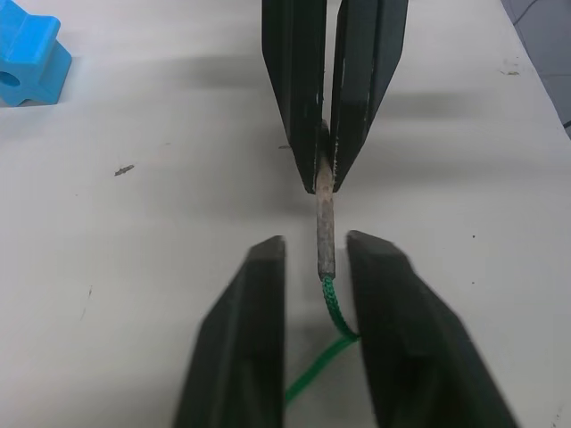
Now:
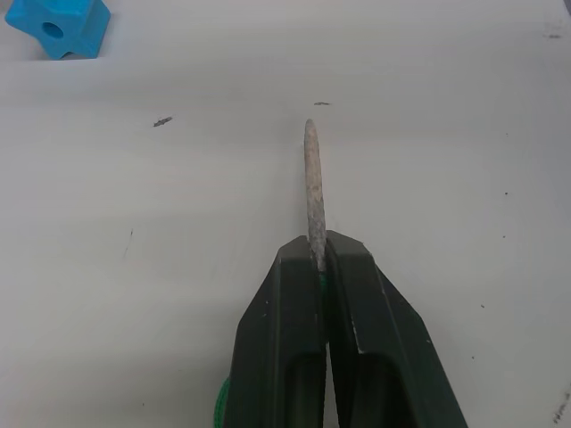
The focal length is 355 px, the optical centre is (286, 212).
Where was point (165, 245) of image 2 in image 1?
[125, 305]
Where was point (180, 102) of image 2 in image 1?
[143, 149]
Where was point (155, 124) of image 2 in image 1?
[116, 173]
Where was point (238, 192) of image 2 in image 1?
[203, 243]
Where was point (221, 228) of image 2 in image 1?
[185, 284]
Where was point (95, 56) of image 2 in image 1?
[56, 102]
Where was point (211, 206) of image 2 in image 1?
[175, 260]
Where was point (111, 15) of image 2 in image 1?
[74, 59]
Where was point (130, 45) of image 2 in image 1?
[92, 89]
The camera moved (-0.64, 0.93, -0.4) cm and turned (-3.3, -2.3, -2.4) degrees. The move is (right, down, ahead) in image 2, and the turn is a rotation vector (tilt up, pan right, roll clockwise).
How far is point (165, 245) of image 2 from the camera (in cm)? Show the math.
Match in image 1: (125, 305)
Lens distortion: small
Corrected for the turn = (125, 305) rotated by (3.3, 2.3, 2.4) degrees = (141, 276)
Disparity in y = 276 - 245 = 31 px
Pixels from centre = 276 - 212 = 64 px
Depth = (focal length * move down - pixels from centre * move ahead) / disparity = (355 * 0.93 - 64 * (-0.4)) / 31 = (330.15 - (-25.6)) / 31 = 355.75 / 31 = 11.5 cm
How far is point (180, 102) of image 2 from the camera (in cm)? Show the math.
Match in image 1: (143, 149)
Lens distortion: small
Corrected for the turn = (143, 149) rotated by (3.3, 2.3, 2.4) degrees = (161, 123)
Disparity in y = 123 - 102 = 21 px
Pixels from centre = 123 - 212 = -89 px
Depth = (focal length * move down - pixels from centre * move ahead) / disparity = (355 * 0.93 - (-89) * (-0.4)) / 21 = (330.15 - 35.6) / 21 = 294.55 / 21 = 14.0 cm
